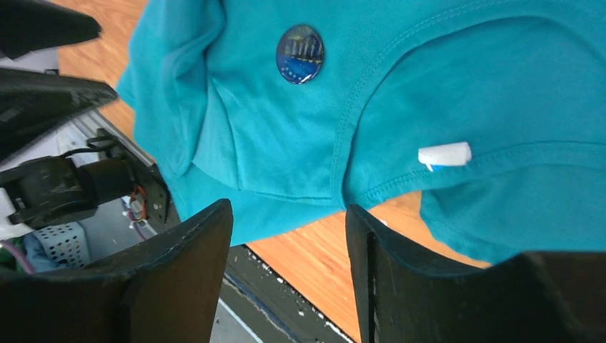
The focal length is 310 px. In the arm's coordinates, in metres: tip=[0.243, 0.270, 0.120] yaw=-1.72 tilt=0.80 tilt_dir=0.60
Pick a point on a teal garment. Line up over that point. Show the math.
Teal garment: pixel (478, 73)
Going straight down, the gripper lands at: (368, 160)
Offset right in the picture ≈ 0.061 m
Offset up in the picture ≈ 0.060 m
Picture right, in the arm's axes = (cos(yaw), sin(yaw)) = (cos(-1.72), sin(-1.72)) = (-0.149, -0.989)
Picture up, in the arm's axes = (-sin(yaw), cos(yaw)) = (0.989, -0.149)
Move = offset right · picture right + offset up · picture up = 0.061 · (-0.149, -0.989) + 0.060 · (0.989, -0.149) = (0.050, -0.069) m
Goal = tip + move = (0.243, 0.270) + (0.050, -0.069) = (0.293, 0.201) m
Length of the move = √(0.050² + (-0.069)²) = 0.085 m
Lined up before moving (within 0.02 m)? 0.085 ≥ 0.02, so no
